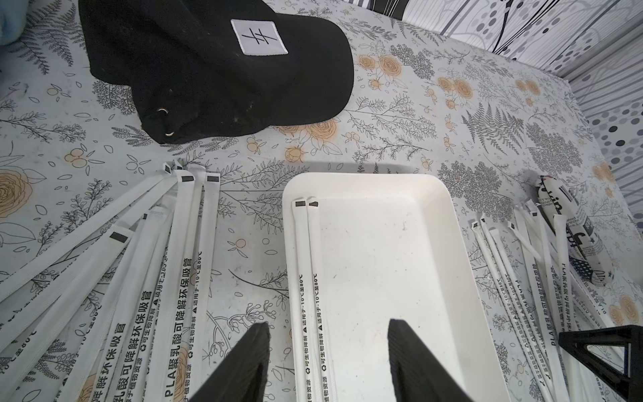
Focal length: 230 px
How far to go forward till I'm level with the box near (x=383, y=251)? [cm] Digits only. 13.2
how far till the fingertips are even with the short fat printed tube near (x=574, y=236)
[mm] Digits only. 202
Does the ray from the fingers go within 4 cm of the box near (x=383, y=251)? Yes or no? no
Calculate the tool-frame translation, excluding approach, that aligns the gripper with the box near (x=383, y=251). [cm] right: 6.3 / down: 6.5
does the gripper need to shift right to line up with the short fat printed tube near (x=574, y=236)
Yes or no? yes
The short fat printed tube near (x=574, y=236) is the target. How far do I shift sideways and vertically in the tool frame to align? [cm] right: 35.4 / down: 9.7
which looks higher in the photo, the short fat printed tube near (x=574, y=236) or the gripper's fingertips the short fat printed tube near (x=574, y=236)
